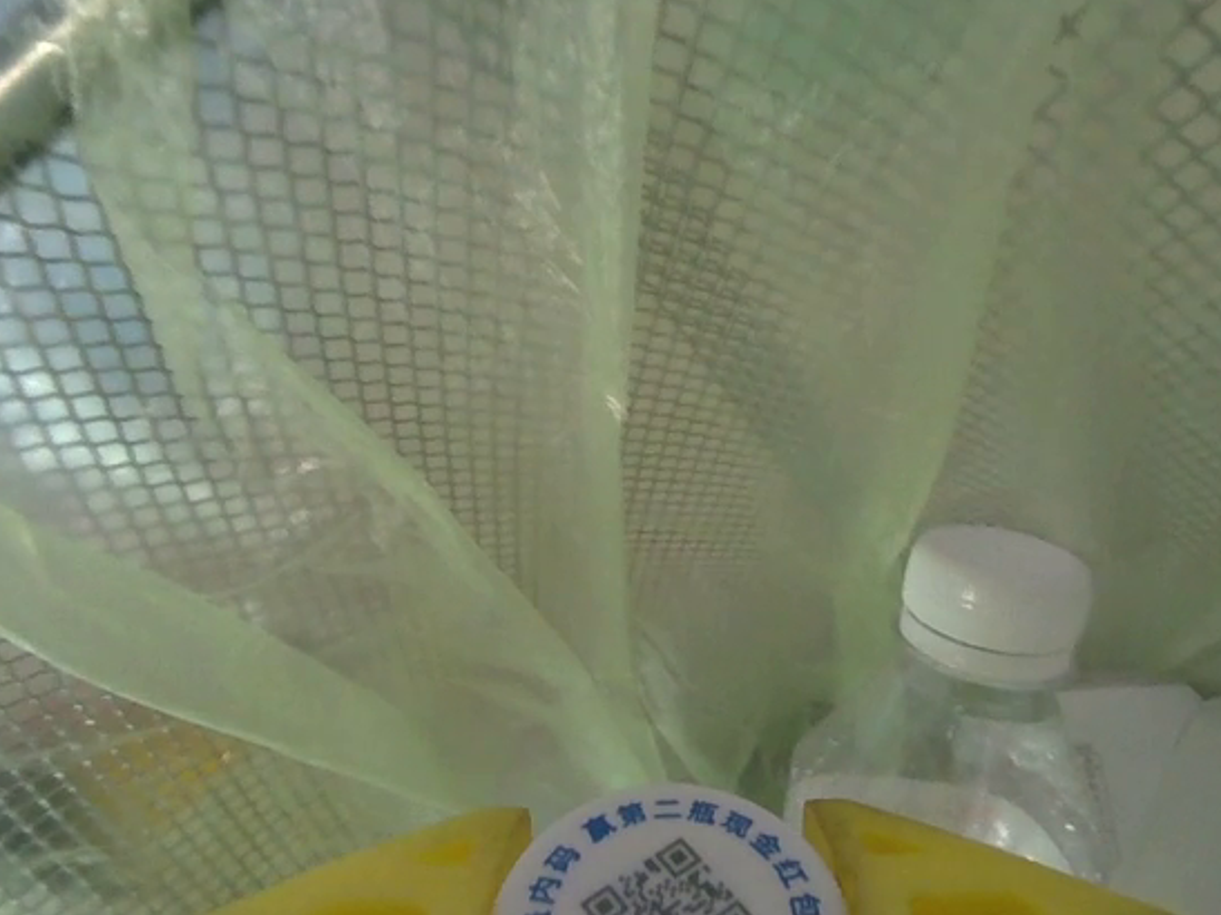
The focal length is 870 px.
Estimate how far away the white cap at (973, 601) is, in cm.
15.0
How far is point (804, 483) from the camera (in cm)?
14.0
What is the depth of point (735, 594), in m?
0.168
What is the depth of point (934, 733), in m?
0.173
